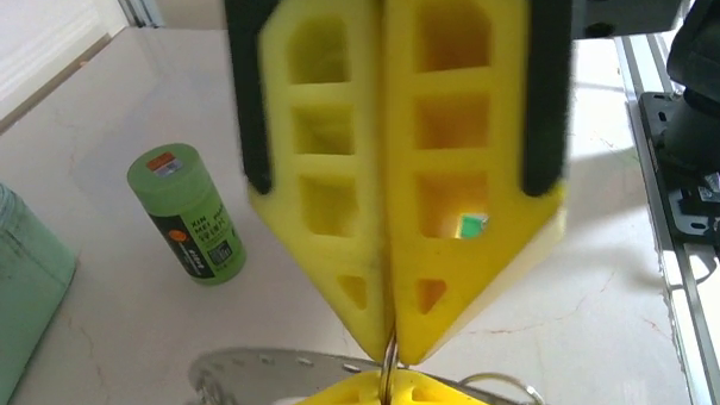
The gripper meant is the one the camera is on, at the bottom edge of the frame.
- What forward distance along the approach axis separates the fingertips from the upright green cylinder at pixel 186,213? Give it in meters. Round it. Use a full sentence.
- The upright green cylinder at pixel 186,213 lies ahead of the gripper tips, along the gripper axis, by 0.22m.
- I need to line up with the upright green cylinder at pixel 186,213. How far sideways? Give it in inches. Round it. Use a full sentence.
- Measured sideways from the fingers, the position of the upright green cylinder at pixel 186,213 is 5in left.
